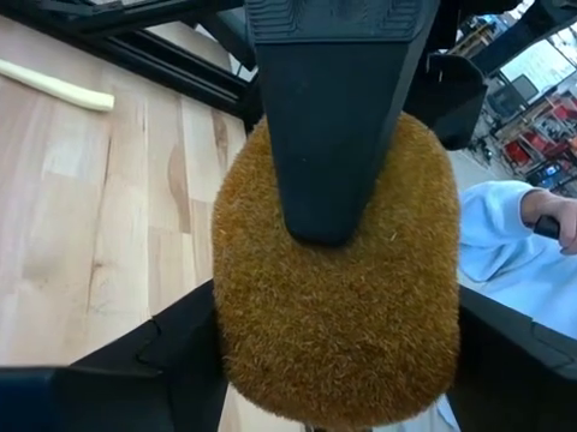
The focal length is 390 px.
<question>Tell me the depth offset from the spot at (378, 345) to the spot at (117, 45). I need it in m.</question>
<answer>0.38</answer>
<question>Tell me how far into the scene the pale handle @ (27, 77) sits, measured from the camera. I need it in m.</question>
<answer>0.36</answer>
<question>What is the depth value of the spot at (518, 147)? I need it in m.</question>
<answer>4.34</answer>
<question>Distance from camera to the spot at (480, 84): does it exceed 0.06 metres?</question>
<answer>Yes</answer>
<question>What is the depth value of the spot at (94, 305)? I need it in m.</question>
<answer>0.29</answer>
